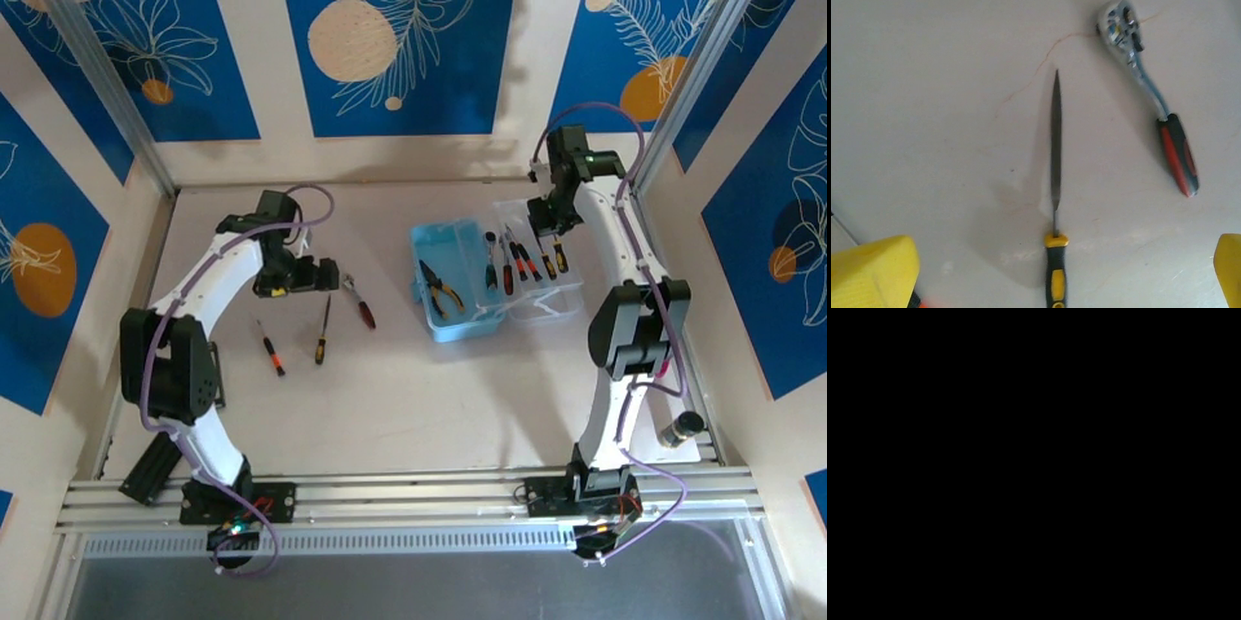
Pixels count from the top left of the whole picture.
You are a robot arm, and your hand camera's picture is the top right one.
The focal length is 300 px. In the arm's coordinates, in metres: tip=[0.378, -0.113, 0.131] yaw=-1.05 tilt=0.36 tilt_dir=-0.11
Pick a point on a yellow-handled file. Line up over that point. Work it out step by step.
Yellow-handled file: at (1054, 149)
Spot straight below the gripper: (1029, 167)
Offset right in the picture ~ 0.017 m
Offset up in the picture ~ 0.012 m
Picture right, in the arm's axes = (cos(yaw), sin(yaw)) = (cos(-1.05), sin(-1.05)) = (0.498, -0.867)
Picture up, in the arm's axes = (-sin(yaw), cos(yaw)) = (0.867, 0.498)
Move = offset right * picture right + offset up * picture up = 0.017 * (0.498, -0.867) + 0.012 * (0.867, 0.498) = (0.019, -0.009) m
Target = tip + move = (0.378, -0.113) + (0.019, -0.009) = (0.397, -0.122) m
Distance to move = sqrt(0.019**2 + (-0.009)**2) = 0.021 m
Lined up already (within 0.02 m)? 0.021 >= 0.02, so no
